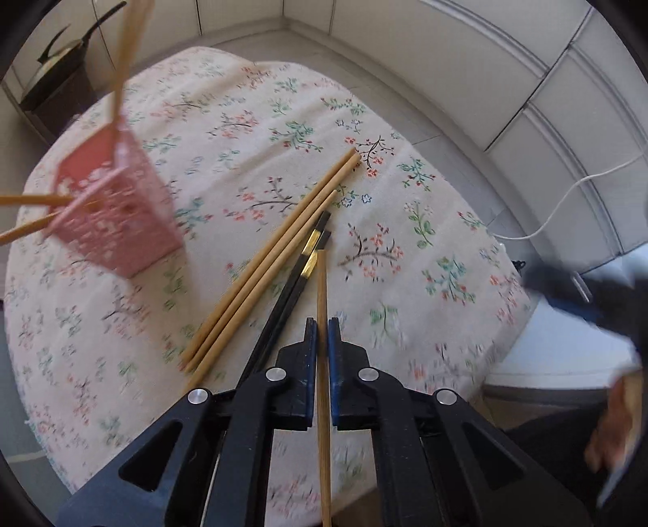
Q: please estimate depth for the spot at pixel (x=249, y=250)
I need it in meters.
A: About 0.188 m from the camera.
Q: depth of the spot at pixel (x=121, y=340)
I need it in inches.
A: Somewhere near 6.0 in.
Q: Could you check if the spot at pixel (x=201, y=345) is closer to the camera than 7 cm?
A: no
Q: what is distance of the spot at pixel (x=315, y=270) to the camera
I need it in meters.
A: Approximately 0.190 m.
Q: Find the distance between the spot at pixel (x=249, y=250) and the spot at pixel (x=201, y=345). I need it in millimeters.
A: 82 mm
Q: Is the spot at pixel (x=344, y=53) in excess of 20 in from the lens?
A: yes
